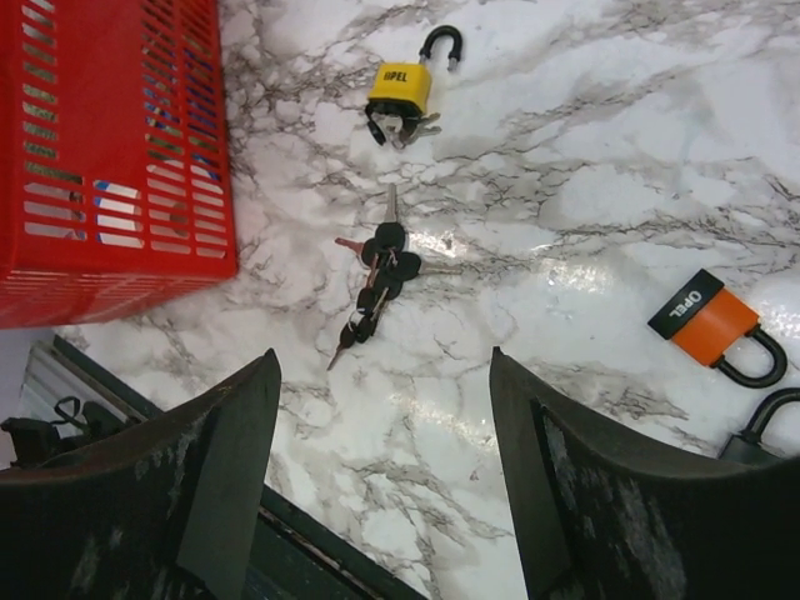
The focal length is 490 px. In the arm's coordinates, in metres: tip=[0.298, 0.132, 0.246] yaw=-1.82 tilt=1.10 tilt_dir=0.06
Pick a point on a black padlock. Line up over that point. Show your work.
Black padlock: pixel (743, 449)
Where the gripper would land: (564, 369)
Error right in the picture ≈ 0.101 m
Error up in the picture ≈ -0.047 m
Picture right, in the arm's axes = (cos(yaw), sin(yaw)) = (cos(-1.82), sin(-1.82)) = (-0.247, -0.969)
Picture up, in the arm's axes = (-sin(yaw), cos(yaw)) = (0.969, -0.247)
Move = error right × picture right + error up × picture up = 0.101 × (-0.247, -0.969) + (-0.047) × (0.969, -0.247) = (-0.070, -0.086) m
Target = tip + move = (0.298, 0.132) + (-0.070, -0.086) = (0.228, 0.046) m
Length of the move = √((-0.070)² + (-0.086)²) = 0.111 m
Lined up before the move (within 0.02 m)? 0.111 ≥ 0.02, so no
